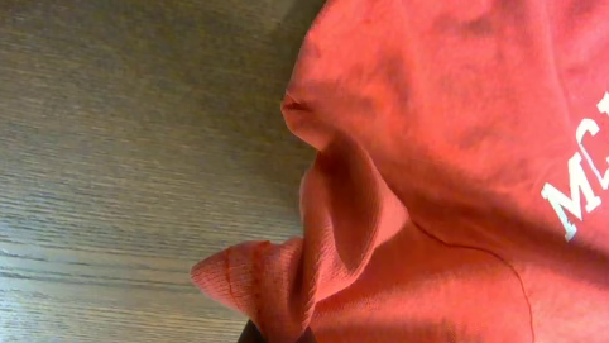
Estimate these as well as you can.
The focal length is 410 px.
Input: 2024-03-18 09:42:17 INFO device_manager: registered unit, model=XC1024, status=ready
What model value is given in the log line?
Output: The model given in the log line is XC1024.
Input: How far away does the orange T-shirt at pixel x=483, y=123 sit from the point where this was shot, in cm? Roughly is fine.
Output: About 21 cm
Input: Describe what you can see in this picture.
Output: A piece of red clothing with white lettering lies on a brown surface with a wood-like grain. Part of the fabric is bunched up and folded near the bottom of the view, where the dark tips of a gripper can just be seen.
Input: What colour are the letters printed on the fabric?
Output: White
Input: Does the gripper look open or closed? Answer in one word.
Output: Closed
